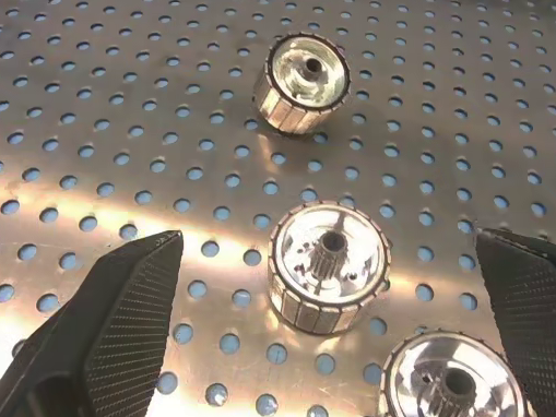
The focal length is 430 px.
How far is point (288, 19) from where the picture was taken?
0.793 feet

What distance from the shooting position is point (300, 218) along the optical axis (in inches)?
5.63

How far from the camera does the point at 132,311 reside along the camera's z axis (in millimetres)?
72

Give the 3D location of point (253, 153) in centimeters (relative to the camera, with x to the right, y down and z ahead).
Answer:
(-1.0, -2.4, 18.8)

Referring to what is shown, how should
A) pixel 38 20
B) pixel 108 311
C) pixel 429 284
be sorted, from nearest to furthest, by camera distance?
1. pixel 108 311
2. pixel 429 284
3. pixel 38 20

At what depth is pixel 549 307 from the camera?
0.244ft

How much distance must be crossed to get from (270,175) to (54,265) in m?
0.089

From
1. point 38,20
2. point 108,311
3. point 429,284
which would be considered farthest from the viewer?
point 38,20

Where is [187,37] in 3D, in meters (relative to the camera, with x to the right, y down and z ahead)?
(-0.048, -0.092, 0.226)

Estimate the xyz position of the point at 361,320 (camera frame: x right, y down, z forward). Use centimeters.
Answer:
(3.0, 4.0, 15.4)

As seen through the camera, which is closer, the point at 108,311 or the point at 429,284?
the point at 108,311

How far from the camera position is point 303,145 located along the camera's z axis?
7.55 inches

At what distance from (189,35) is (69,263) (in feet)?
0.448

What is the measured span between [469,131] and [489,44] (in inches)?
3.00

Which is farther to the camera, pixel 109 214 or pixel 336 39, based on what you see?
pixel 336 39

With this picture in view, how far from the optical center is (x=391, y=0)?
0.260 meters

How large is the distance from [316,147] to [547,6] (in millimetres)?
210

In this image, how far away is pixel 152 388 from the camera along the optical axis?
83 millimetres

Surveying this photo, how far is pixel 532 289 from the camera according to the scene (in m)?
0.080

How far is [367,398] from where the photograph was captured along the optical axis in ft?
0.458

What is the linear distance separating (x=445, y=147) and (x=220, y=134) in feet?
0.345

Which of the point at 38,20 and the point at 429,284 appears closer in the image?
the point at 429,284

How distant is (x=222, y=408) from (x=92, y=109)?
0.141 metres
